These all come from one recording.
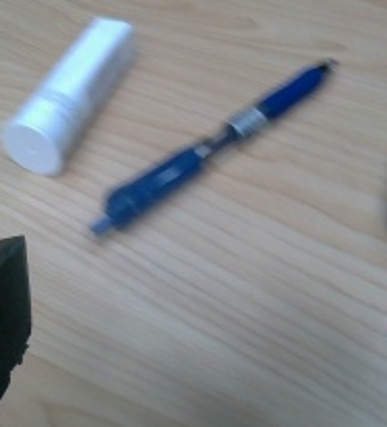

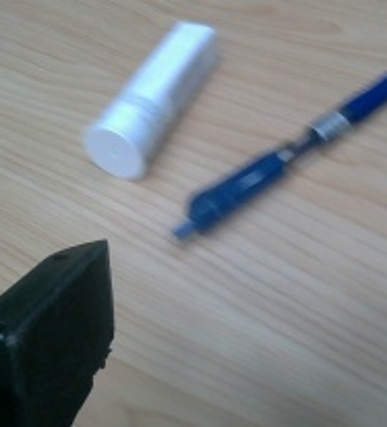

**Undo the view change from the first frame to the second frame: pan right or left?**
right

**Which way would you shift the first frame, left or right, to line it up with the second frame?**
right

